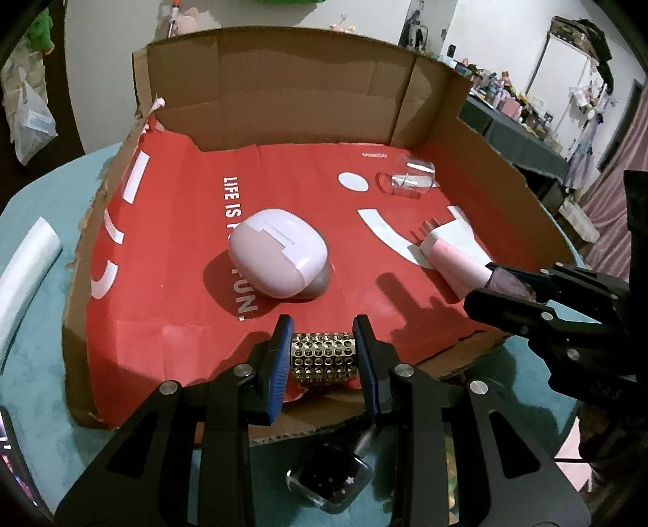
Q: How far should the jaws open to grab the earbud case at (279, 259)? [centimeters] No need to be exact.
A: Best guess: 5 centimeters.
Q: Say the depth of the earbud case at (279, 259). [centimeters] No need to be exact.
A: Its depth is about 12 centimeters.
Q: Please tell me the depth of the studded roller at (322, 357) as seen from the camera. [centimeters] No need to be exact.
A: It's roughly 10 centimeters from the lens.
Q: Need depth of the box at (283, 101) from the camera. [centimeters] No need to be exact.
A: I'd estimate 22 centimeters.
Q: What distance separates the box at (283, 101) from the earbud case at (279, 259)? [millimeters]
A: Best guess: 193 millimeters.
